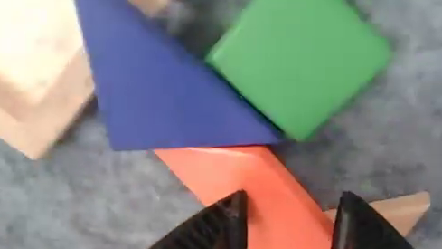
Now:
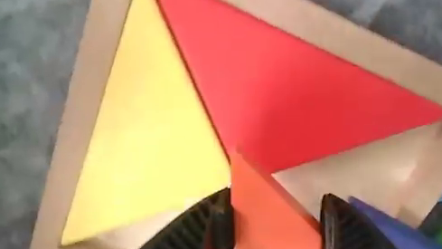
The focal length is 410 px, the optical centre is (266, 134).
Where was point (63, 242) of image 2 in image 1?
out of view
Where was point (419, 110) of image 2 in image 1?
out of view
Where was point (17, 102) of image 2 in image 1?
out of view
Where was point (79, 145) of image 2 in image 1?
out of view
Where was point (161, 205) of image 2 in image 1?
out of view
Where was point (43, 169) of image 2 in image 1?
out of view
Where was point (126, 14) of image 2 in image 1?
out of view
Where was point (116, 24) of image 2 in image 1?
out of view
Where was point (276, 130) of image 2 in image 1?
out of view
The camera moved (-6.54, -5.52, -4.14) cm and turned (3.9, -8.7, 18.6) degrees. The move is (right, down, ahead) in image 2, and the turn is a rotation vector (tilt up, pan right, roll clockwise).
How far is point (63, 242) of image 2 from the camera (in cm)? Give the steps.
Match in image 1: out of view, so can't triangulate
Depth by eye ≈ 15.0 cm
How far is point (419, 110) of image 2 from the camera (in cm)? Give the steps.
Match in image 1: out of view, so can't triangulate
Depth by eye ≈ 12.3 cm
